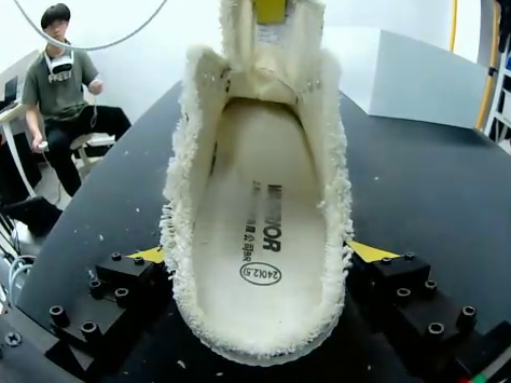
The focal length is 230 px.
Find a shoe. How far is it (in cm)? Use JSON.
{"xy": [258, 227], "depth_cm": 11.3}
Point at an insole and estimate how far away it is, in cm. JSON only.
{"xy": [258, 256], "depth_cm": 9.5}
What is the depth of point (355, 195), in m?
0.175
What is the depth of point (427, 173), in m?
0.201
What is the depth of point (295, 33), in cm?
11.6
